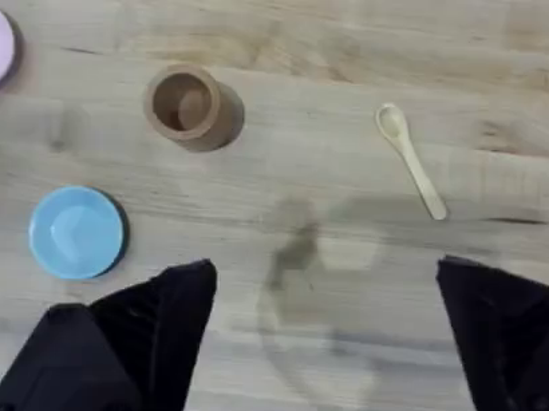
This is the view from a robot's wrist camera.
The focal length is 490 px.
The light blue plate is approximately 8.3 cm in width.
The estimated depth of the wooden spoon from the camera is 42.4 cm.
